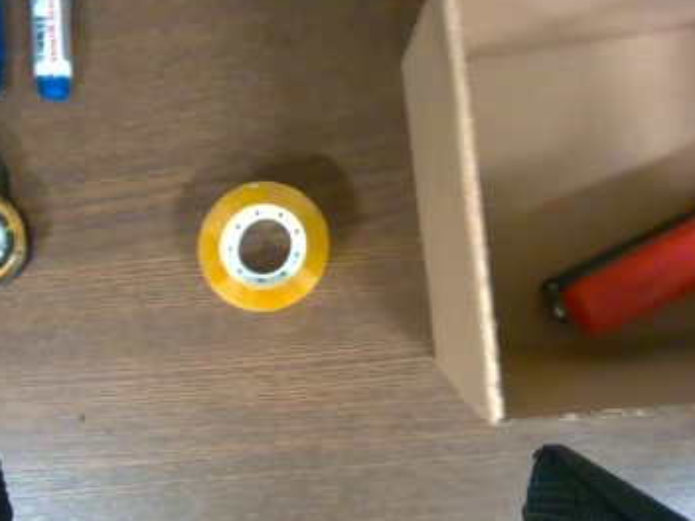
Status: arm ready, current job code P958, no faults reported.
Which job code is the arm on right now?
The current job code is P958.

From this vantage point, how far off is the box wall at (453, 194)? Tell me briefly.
The camera is 20.8 centimeters from the box wall at (453, 194).

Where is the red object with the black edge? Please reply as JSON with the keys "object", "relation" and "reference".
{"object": "red object with black edge", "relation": "in", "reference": "cardboard box"}

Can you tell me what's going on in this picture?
A roll of yellow tape sits on a brown wood-grain surface beside an open cardboard box holding a red and black object, with a blue-tipped marker at the upper left.

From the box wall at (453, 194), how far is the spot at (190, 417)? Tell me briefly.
Somewhere around 16.4 centimeters.

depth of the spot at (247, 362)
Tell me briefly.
I'd say 29.1 centimeters.

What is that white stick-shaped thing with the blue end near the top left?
A marker pen

